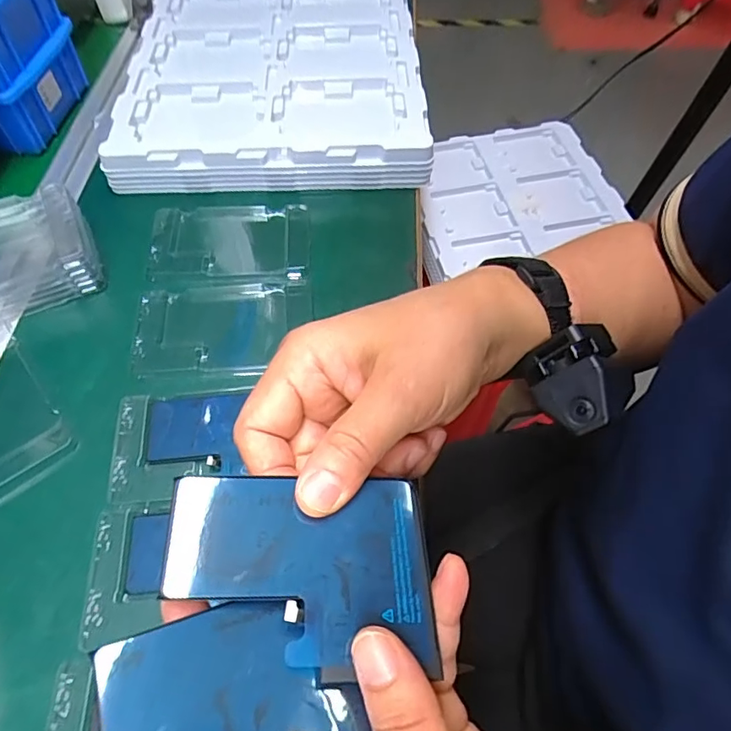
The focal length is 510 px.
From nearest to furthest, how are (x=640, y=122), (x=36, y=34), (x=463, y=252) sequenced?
1. (x=36, y=34)
2. (x=463, y=252)
3. (x=640, y=122)

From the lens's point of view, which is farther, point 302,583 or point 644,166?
point 644,166

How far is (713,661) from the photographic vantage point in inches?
7.46

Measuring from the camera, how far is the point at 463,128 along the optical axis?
7.658ft

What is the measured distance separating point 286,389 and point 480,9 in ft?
8.87

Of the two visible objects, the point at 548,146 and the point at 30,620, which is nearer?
the point at 30,620

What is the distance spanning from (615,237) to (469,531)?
0.764ft

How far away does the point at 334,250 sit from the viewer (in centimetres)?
41.9

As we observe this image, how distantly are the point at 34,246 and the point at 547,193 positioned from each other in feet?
2.17

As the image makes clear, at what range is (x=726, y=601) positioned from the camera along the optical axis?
0.630ft

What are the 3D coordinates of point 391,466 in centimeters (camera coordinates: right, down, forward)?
(1.0, 4.1, 20.9)

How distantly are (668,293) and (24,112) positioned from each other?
0.52m

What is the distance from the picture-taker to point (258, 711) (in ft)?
0.48

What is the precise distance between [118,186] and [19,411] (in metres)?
0.21

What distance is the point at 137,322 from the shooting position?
35.6 cm

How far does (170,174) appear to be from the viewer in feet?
1.38

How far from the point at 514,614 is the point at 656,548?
0.690 feet

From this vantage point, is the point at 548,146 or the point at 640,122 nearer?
the point at 548,146

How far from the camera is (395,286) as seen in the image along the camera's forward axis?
16.04 inches

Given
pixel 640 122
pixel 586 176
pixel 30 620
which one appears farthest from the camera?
pixel 640 122

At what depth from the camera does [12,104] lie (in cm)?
40.7

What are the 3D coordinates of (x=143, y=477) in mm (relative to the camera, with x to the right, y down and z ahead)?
(-135, 67, 301)

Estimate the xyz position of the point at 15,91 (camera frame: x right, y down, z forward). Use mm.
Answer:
(-293, -229, 405)
